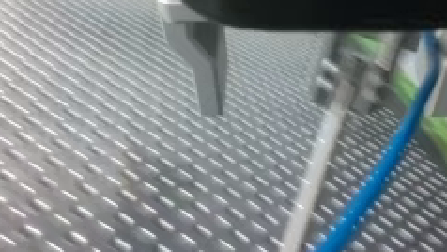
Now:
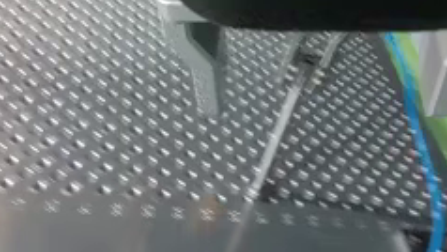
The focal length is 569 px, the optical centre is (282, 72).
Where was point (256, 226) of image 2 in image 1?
out of view
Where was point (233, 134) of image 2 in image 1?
[231, 225]
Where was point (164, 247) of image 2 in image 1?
out of view
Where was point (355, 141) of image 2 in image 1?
[414, 247]
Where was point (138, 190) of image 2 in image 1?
out of view
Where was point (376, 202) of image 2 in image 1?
out of view
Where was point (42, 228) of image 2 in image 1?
out of view
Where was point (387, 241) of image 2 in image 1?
out of view
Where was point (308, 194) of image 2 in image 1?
out of view
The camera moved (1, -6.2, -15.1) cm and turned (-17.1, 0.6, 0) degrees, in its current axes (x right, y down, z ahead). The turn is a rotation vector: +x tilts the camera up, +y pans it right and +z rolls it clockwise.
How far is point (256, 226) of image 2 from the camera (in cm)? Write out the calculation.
Match in image 1: out of view, so can't triangulate
Estimated depth ~ 40.0 cm
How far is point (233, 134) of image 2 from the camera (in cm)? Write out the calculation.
Match in image 1: (231, 225)
Lens distortion: small
Without the rotation = (231, 225) rotated by (17.1, -0.6, 0) degrees = (227, 52)
Disparity in y = 52 - 134 = -82 px
Pixels from centre = 52 - 72 = -20 px
Depth = (focal length * move down - pixels from centre * move ahead) / disparity = (569 * (-6.2) - (-20) * (-15.1)) / (-82) = (-3527.8 - 302) / (-82) = -3829.8 / (-82) = 46.7 cm
